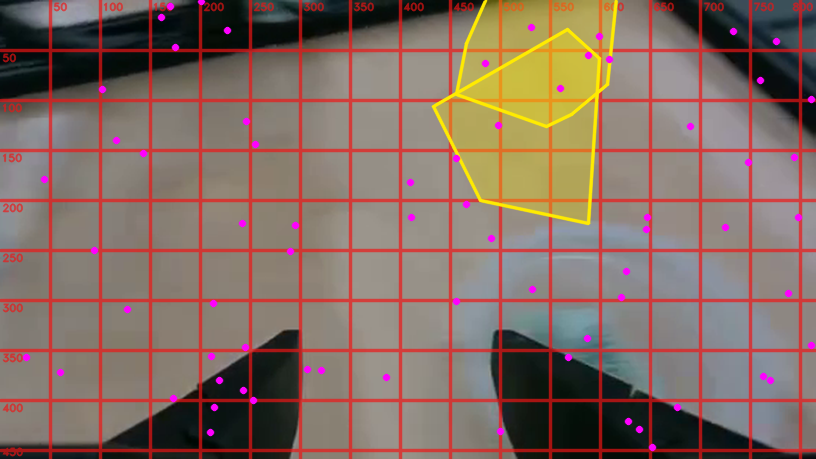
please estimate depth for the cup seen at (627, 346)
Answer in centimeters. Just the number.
21.1
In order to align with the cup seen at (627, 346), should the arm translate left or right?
right
